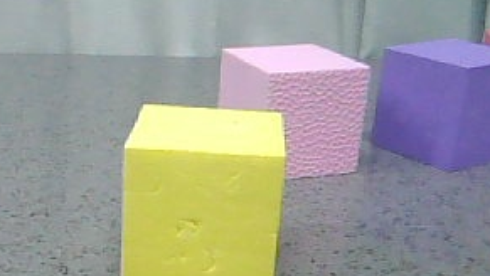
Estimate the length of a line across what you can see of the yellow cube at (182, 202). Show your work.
True span ~ 5.9 cm
Edges: (123, 199), (280, 208)
Span in the image = sqrt((280 - 123)**2 + (208 - 199)**2) = 157 px
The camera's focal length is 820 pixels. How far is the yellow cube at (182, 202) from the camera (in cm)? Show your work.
Depth = focal length * true span / span in the image = 820 * 5.9 / 157 = 30.8 cm
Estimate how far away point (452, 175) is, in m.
0.466
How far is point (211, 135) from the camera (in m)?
0.318
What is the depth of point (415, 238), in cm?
38.5
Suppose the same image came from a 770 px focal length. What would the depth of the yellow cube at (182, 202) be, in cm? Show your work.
Depth = focal length * true span / span in the image = 770 * 5.9 / 157 = 28.9 cm
